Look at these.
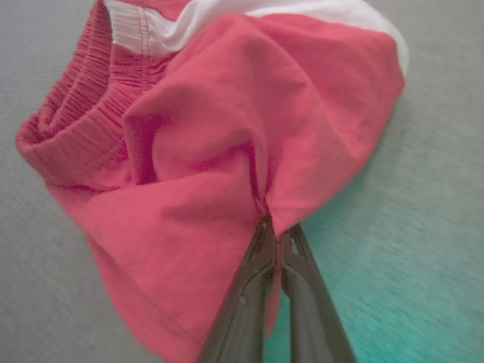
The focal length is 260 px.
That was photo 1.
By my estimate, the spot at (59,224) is 6.5 inches from the camera.
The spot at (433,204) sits 4.2 inches from the camera.
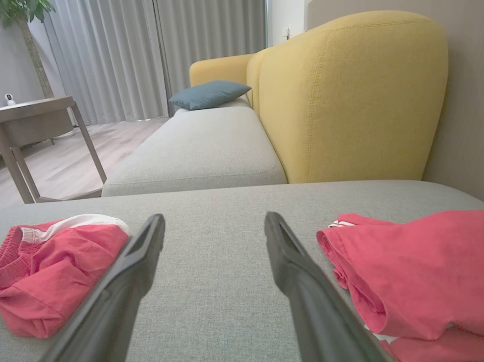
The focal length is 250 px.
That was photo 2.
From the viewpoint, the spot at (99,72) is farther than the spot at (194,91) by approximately 66.5 inches.
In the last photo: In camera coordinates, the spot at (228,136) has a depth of 37.6 inches.
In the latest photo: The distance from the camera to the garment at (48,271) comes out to 9.4 inches.
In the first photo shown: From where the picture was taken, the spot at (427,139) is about 4.8 inches away.
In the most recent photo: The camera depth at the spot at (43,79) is 112.4 inches.
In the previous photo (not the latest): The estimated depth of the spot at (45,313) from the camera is 5.7 inches.
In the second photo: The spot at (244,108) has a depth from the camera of 62.3 inches.
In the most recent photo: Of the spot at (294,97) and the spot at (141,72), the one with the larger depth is the spot at (141,72).
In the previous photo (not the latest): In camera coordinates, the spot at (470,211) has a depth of 4.0 inches.
